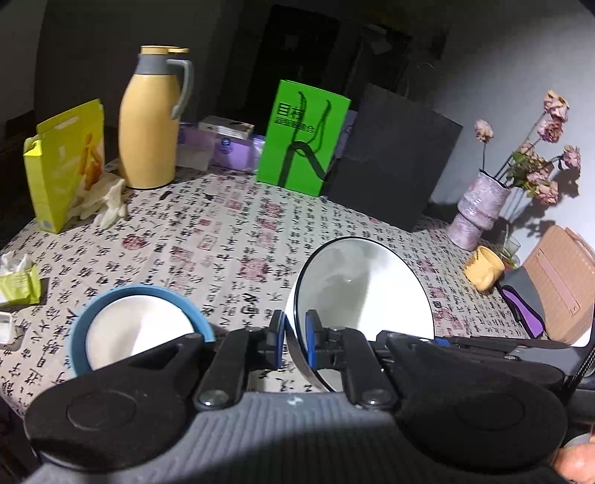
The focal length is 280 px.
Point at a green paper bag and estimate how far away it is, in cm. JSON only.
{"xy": [306, 116], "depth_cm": 63.2}
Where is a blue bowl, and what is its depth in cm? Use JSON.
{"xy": [77, 343], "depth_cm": 19.8}
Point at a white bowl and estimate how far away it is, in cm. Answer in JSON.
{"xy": [133, 325], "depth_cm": 27.2}
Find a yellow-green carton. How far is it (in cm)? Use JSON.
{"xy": [65, 157], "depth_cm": 34.9}
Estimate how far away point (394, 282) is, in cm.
20.8
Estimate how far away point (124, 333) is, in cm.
26.0
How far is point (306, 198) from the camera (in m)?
0.72
